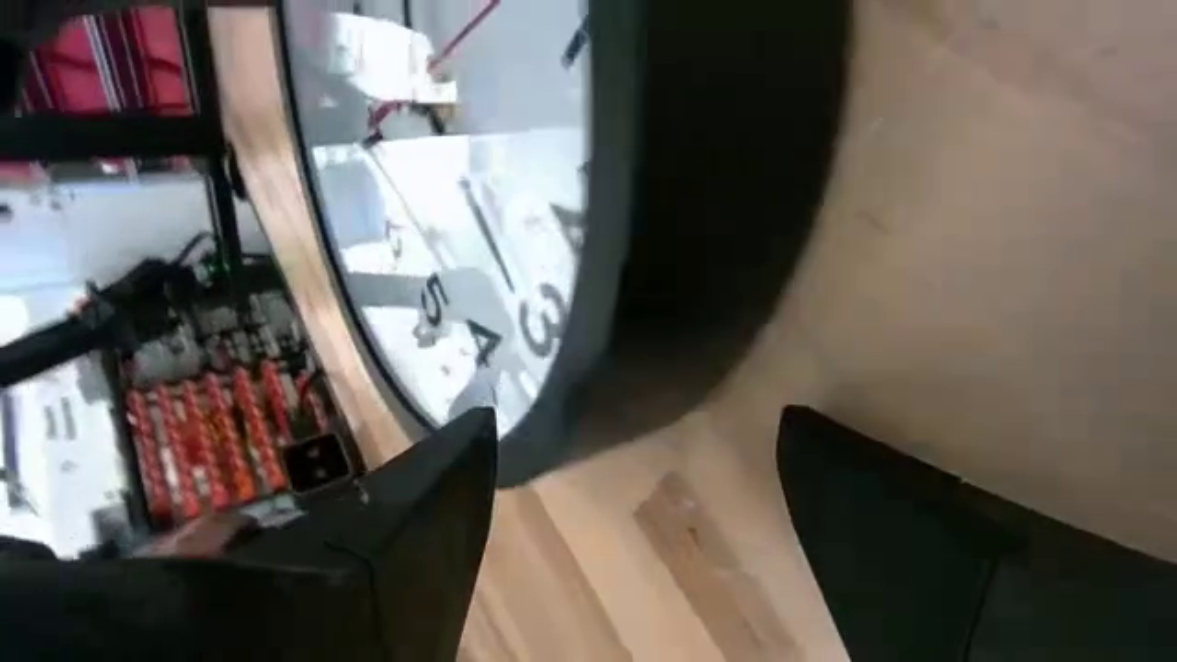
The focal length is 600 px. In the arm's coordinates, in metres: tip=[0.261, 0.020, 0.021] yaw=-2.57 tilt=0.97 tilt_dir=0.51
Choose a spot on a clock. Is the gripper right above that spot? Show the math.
Clock: pixel (611, 274)
Where the gripper would land: (739, 400)
Gap right in the picture ≈ 0.009 m, after correcting for the viewing angle (in raw pixels, the point is left of the landing spot)
Gap up in the picture ≈ 0.033 m
Picture right, in the arm's axes = (cos(yaw), sin(yaw)) = (cos(-2.57), sin(-2.57)) = (-0.841, -0.541)
Picture up, in the arm's axes = (-sin(yaw), cos(yaw)) = (0.541, -0.841)
Move = gap right * picture right + gap up * picture up = 0.009 * (-0.841, -0.541) + 0.033 * (0.541, -0.841) = (0.010, -0.033) m
Target = tip + move = (0.261, 0.020) + (0.010, -0.033) = (0.271, -0.013) m
Length of the move = sqrt(0.010^2 + (-0.033)^2) = 0.034 m
Lined up (within 0.02 m)? 0.034 >= 0.02, so no
